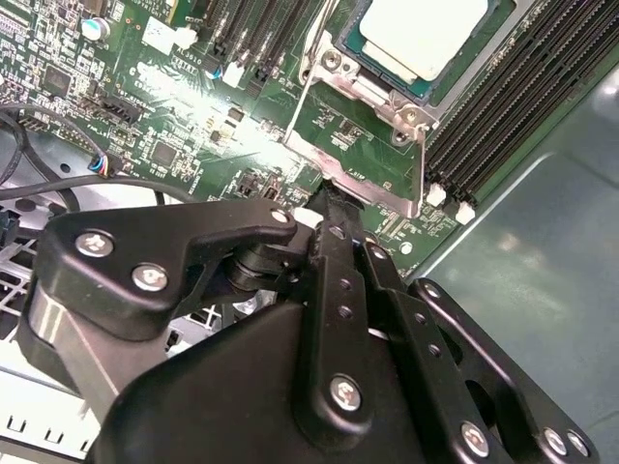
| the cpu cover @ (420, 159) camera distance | 19.6 cm. |
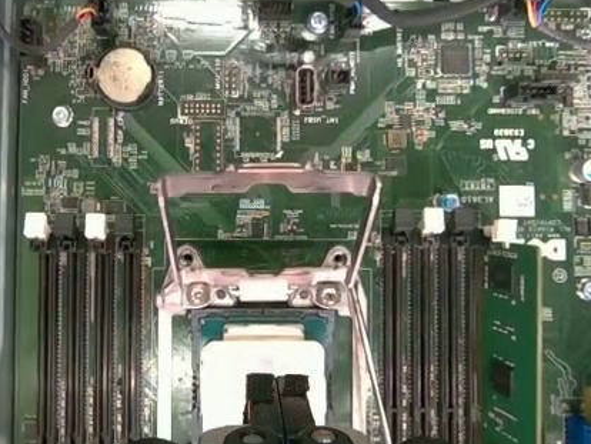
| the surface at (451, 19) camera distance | 21.3 cm. |
